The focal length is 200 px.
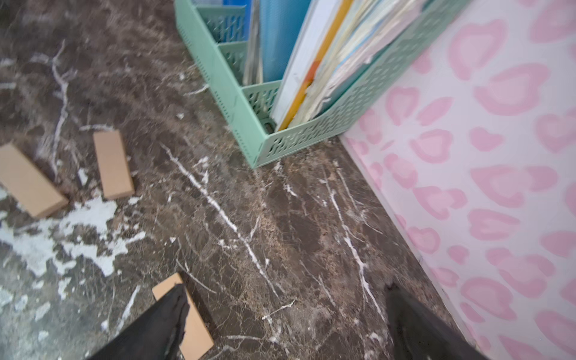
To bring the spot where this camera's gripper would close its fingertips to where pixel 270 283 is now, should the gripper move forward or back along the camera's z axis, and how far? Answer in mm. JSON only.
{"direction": "forward", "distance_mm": 194}

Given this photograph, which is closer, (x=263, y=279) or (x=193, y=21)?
(x=263, y=279)

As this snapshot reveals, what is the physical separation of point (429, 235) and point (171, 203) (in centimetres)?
46.8

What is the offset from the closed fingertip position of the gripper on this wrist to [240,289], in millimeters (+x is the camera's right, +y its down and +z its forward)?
(-62, 88, 179)

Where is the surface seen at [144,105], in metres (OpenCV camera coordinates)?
(-0.228, -0.112, 0.324)

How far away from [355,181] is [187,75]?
37.6 cm

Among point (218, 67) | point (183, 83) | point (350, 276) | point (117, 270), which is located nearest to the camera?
point (117, 270)

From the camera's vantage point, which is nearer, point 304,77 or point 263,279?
point 304,77

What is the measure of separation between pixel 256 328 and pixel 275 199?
0.563 feet

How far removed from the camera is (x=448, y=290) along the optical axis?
0.40m

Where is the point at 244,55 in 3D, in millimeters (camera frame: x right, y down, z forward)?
(-71, -199, 345)

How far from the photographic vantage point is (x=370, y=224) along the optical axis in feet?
1.28

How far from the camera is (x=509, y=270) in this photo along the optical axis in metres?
0.32

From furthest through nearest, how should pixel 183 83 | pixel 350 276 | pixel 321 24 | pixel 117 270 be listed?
pixel 183 83 > pixel 350 276 > pixel 117 270 > pixel 321 24

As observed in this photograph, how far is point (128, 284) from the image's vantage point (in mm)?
236

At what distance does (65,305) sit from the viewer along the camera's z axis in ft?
0.70

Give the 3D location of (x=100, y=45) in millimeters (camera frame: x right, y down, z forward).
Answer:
(-311, -211, 336)

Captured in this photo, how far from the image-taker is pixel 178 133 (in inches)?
12.85

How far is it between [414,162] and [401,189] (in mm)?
61

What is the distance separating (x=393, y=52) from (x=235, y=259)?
1.111ft

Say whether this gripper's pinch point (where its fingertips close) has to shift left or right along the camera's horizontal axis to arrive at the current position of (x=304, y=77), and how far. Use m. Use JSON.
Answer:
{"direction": "right", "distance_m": 0.023}

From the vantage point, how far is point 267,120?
0.39m

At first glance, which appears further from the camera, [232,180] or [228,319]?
[232,180]

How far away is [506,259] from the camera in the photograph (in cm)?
31.7

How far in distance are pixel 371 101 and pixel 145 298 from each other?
1.484 feet

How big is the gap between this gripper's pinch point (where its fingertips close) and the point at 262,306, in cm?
21.4

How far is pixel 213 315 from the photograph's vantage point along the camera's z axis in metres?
0.25
